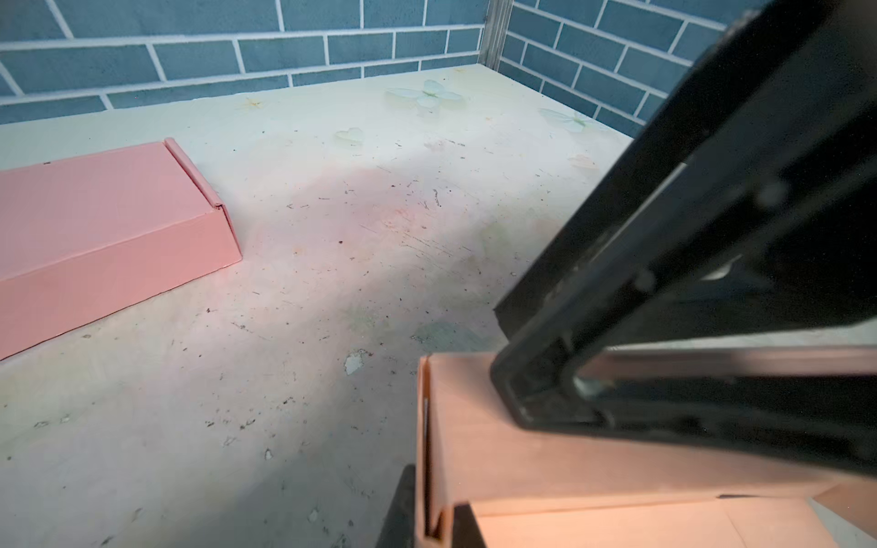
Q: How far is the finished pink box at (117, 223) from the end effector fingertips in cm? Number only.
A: 22.1
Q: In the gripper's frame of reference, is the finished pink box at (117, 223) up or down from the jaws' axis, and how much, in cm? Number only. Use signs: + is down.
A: -4.5
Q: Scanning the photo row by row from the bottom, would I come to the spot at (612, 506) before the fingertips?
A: yes
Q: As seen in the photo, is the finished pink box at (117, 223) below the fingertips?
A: no
